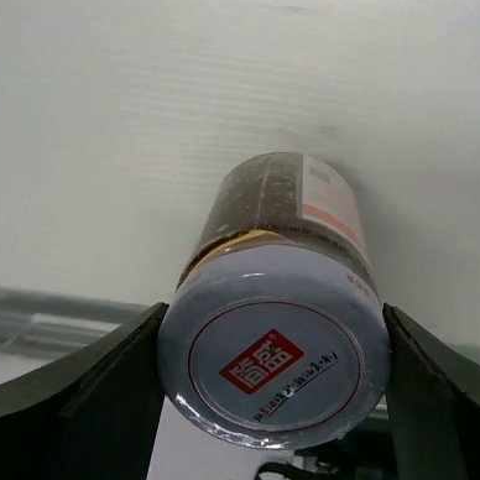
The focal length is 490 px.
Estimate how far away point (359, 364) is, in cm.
12.0
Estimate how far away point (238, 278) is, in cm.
11.3
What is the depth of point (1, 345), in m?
0.300
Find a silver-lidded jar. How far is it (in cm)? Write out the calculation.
Pixel: (275, 358)
Endpoints: (160, 331), (371, 279)
Size in the image = sqrt((371 - 160)^2 + (331 - 279)^2) = 217 px
Real size: about 5.5 cm
Distance = focal length * real size / size in the image = 490 * 5.5 / 217 = 12.4 cm
